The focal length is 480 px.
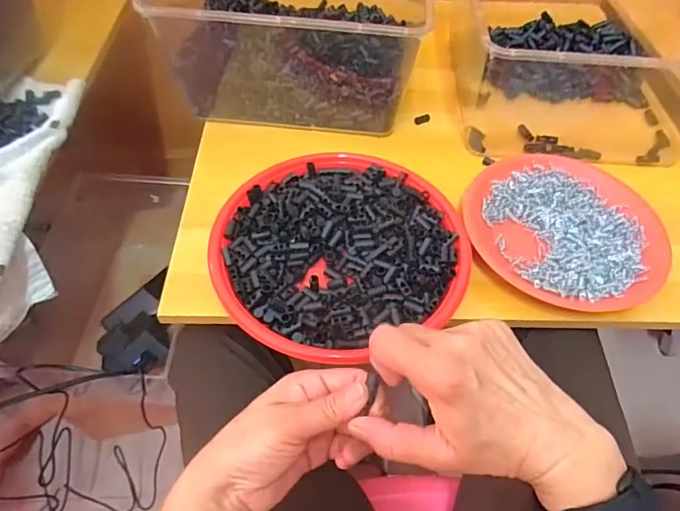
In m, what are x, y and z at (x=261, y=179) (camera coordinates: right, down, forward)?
(-0.082, -0.080, 0.507)

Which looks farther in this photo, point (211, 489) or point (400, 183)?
point (400, 183)

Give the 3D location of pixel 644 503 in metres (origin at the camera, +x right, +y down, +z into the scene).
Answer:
(0.163, 0.133, 0.259)

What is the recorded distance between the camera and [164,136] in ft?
3.386

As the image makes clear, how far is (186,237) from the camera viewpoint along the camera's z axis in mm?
490

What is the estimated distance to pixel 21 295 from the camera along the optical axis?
0.486 meters

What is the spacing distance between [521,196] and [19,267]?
0.520 metres

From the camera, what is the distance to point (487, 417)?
10.63 inches

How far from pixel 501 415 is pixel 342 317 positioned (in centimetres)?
17.4

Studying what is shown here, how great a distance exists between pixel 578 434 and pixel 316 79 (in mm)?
506

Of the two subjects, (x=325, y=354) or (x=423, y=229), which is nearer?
(x=325, y=354)

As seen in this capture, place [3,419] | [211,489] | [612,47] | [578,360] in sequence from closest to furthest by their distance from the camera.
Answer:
[211,489] < [578,360] < [612,47] < [3,419]

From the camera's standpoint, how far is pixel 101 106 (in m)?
0.908

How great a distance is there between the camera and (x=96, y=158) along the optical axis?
36.48 inches

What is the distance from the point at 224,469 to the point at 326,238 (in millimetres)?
228

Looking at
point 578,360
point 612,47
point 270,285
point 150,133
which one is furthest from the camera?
point 150,133

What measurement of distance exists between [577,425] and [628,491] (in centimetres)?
3.9

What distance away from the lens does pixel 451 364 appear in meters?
0.274

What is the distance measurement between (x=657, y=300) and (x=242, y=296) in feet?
1.369

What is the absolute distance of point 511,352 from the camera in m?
0.292

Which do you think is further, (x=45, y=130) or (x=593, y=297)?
(x=45, y=130)

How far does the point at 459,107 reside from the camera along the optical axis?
0.621m

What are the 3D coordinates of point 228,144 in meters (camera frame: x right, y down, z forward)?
(-0.129, -0.127, 0.555)
